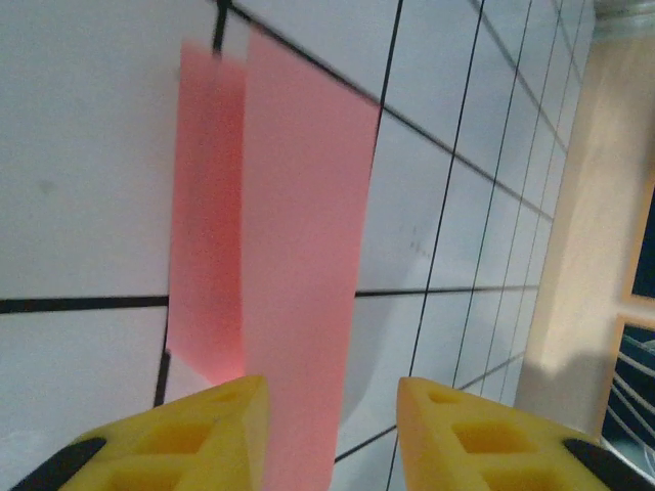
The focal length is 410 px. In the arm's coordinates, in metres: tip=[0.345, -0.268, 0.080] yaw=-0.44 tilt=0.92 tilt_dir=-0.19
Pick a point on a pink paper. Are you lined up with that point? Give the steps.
Pink paper: at (206, 242)
Spot straight below the gripper: (167, 317)
Gap right in the picture ≈ 0.017 m
Gap up in the picture ≈ 0.022 m
Picture right, in the arm's axes = (cos(yaw), sin(yaw)) = (cos(-0.44), sin(-0.44)) = (0.905, -0.426)
Picture up, in the arm's axes = (-sin(yaw), cos(yaw)) = (0.426, 0.905)
Move = gap right × picture right + gap up × picture up = 0.017 × (0.905, -0.426) + 0.022 × (0.426, 0.905) = (0.025, 0.013) m
New position = tip + move = (0.345, -0.268) + (0.025, 0.013) = (0.370, -0.255) m
Distance to move = √(0.025² + 0.013²) = 0.028 m
Lined up (within 0.02 m)? 0.028 ≥ 0.02, so no
